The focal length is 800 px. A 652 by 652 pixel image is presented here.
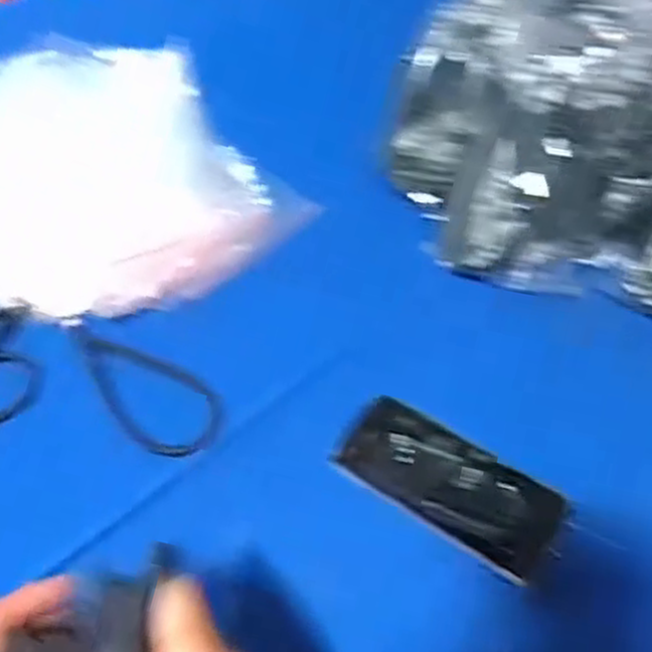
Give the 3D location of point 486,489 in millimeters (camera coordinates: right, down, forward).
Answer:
(108, 110, 539)

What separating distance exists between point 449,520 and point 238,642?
15.8 centimetres

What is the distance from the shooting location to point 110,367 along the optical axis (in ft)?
2.10

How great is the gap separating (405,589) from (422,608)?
16mm

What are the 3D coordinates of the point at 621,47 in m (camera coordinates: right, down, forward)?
(0.223, -0.211, 0.610)

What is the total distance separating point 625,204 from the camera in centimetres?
63.2

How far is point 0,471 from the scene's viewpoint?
57.9 centimetres

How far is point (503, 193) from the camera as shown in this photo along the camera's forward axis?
25.32 inches

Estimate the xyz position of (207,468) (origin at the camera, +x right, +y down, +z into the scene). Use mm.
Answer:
(-87, 105, 588)

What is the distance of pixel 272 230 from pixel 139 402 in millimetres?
191

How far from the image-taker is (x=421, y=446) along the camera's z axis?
1.826 feet

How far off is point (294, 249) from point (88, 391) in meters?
0.21

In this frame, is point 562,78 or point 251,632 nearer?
point 251,632

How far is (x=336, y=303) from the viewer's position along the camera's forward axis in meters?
0.69

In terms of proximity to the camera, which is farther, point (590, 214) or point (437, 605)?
point (590, 214)

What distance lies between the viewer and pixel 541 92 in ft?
2.02

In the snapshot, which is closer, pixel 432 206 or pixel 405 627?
pixel 405 627

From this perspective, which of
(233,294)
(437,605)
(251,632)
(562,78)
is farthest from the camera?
(233,294)

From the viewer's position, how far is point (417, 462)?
561 mm

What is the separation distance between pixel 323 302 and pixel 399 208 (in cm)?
11.0

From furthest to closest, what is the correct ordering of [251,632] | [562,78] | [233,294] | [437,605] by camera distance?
[233,294] > [562,78] > [437,605] > [251,632]

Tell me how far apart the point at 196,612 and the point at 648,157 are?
1.562 ft

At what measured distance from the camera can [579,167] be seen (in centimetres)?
62.8
